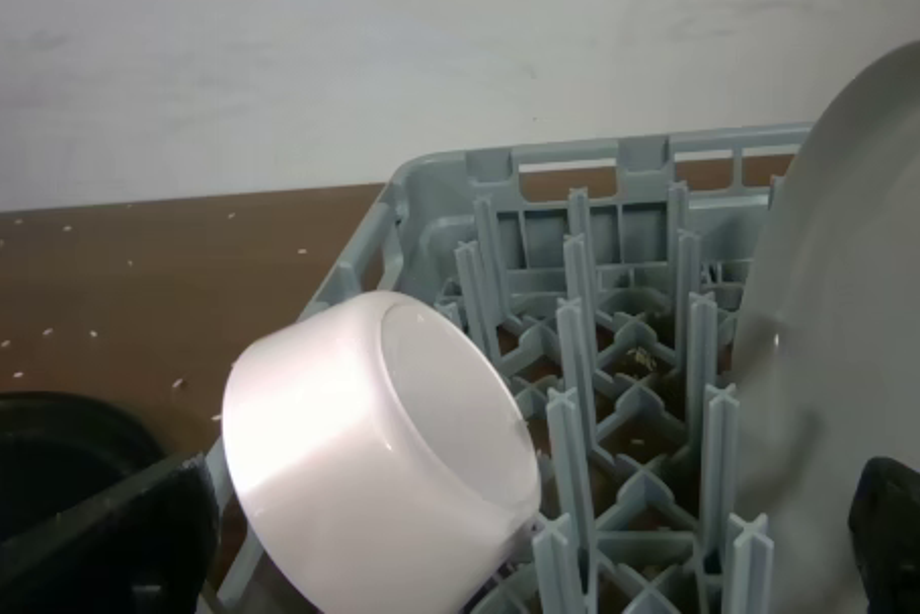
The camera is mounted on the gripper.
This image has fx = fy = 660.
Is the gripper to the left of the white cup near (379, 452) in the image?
Nope.
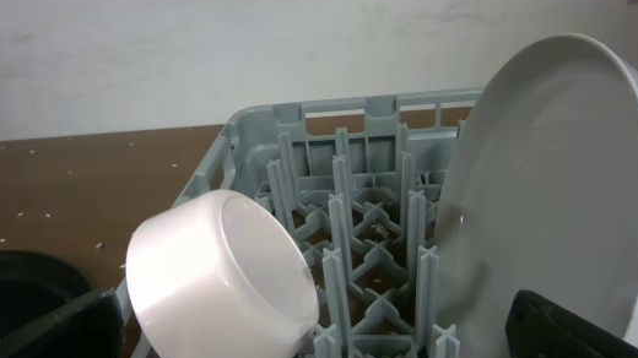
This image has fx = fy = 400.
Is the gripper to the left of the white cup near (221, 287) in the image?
Nope.
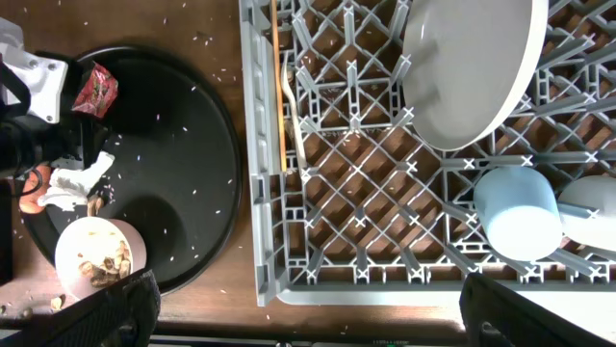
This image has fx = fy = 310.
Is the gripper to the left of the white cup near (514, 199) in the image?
Yep.
